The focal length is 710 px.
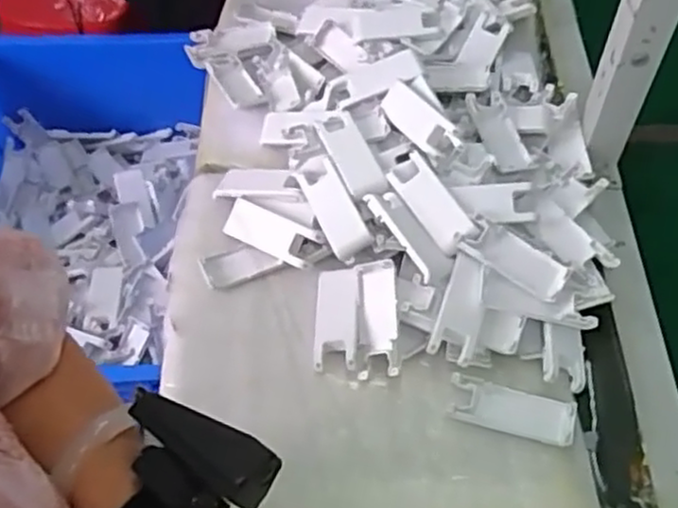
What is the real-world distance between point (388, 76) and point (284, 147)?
0.131m

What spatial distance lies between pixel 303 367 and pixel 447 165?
235mm

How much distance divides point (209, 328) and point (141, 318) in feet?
0.570

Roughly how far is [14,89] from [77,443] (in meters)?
0.820

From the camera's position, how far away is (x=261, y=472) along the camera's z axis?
316mm

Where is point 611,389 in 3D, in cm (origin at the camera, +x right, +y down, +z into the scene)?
(23.3, 11.6, 60.9)

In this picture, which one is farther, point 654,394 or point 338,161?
point 338,161

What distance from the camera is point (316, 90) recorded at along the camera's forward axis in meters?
0.788

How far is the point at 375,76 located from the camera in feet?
2.425

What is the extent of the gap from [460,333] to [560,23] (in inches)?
18.72

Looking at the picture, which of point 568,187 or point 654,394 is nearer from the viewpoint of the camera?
point 654,394

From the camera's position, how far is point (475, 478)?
22.24 inches

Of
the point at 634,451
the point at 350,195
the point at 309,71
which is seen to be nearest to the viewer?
the point at 634,451

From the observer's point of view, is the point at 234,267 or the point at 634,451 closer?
the point at 634,451

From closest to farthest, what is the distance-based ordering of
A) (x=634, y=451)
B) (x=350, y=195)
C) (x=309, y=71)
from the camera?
(x=634, y=451), (x=350, y=195), (x=309, y=71)

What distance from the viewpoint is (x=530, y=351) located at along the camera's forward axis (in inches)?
24.47

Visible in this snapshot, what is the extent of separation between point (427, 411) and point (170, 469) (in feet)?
1.070

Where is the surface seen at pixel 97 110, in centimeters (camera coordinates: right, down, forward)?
(-35.3, -21.1, 104.4)

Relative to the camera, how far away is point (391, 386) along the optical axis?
618 millimetres

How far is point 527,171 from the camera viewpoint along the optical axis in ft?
2.295

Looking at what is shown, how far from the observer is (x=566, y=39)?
2.835 feet

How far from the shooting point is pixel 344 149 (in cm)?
69.7

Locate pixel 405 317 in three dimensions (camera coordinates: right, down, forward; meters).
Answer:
(0.059, 0.057, 0.632)
